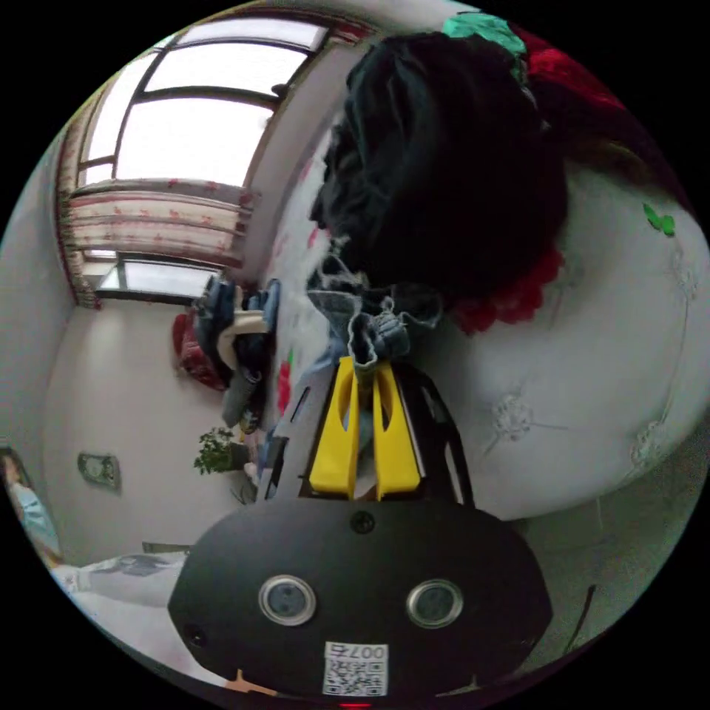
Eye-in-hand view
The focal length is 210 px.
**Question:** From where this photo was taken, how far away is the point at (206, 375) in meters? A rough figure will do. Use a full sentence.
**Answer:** The range from the camera to the point at (206, 375) is 1.8 m.

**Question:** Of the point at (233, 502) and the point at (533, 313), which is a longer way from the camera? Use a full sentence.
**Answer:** Seen from the camera, of the point at (233, 502) and the point at (533, 313) the further one is the point at (233, 502).

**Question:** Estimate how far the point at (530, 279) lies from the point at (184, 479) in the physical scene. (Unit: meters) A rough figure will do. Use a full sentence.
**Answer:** The distance from the point at (184, 479) to the point at (530, 279) is 2.4 m.

